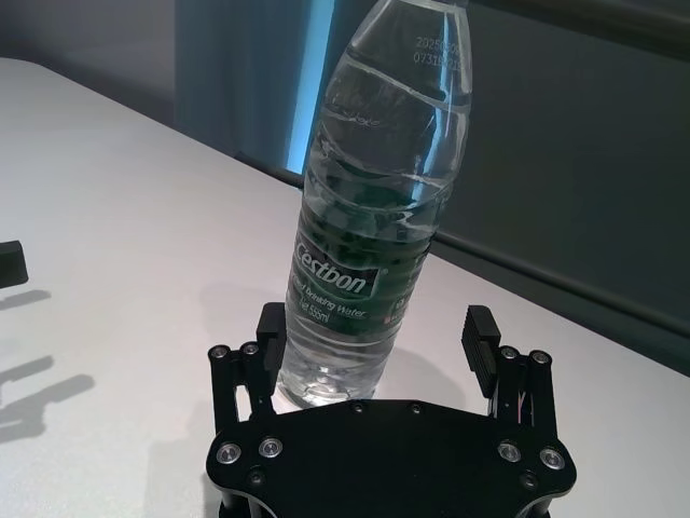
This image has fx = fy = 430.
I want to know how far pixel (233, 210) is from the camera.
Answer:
roughly 15.3 inches
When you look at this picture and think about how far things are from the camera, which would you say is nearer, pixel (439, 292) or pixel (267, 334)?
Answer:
pixel (267, 334)
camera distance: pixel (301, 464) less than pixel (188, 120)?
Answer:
yes
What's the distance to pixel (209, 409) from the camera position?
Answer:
roughly 8.7 inches
